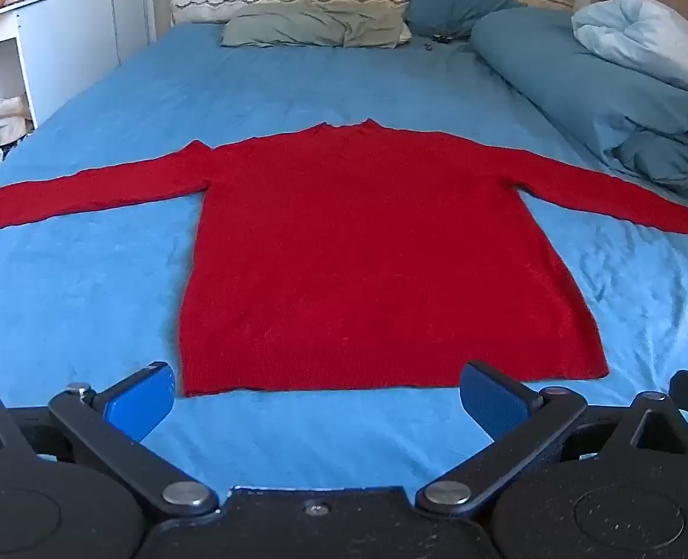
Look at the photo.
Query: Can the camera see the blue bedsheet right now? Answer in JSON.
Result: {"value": true}
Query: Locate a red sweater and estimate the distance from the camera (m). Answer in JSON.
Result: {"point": [369, 256], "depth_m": 0.484}
